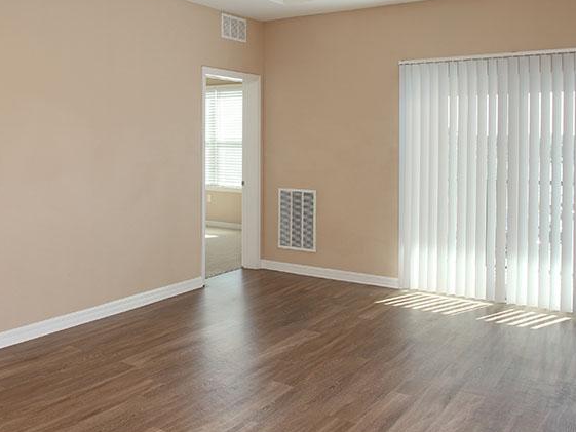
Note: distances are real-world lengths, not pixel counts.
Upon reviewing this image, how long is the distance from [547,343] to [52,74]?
397 cm

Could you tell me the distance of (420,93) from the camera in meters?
5.93

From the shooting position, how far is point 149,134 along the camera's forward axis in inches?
202

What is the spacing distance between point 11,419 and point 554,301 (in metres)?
4.40

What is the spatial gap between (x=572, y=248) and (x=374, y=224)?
162 centimetres

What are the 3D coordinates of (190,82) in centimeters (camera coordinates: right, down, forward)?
(-91, -125, 554)

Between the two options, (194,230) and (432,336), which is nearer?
(432,336)

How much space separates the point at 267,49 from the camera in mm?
6586

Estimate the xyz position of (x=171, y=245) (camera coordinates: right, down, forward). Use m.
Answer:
(-1.07, 0.27, 5.51)

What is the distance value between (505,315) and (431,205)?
1125 mm

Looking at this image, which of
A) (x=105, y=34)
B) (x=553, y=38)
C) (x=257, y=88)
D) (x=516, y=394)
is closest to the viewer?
(x=516, y=394)

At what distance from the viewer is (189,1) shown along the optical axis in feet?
17.8

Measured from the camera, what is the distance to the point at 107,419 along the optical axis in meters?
3.11

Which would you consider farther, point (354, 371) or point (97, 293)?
point (97, 293)

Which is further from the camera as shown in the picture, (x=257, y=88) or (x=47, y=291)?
(x=257, y=88)

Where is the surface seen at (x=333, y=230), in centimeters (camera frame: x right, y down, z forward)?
(42, 13, 646)

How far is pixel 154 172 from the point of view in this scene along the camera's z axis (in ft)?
17.2

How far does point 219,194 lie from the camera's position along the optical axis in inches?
391

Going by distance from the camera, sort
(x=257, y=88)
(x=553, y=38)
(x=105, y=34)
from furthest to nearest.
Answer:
1. (x=257, y=88)
2. (x=553, y=38)
3. (x=105, y=34)

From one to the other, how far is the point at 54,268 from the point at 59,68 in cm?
148

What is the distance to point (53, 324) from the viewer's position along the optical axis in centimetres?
433

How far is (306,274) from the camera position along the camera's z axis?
6.62 m

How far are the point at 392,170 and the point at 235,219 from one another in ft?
13.8
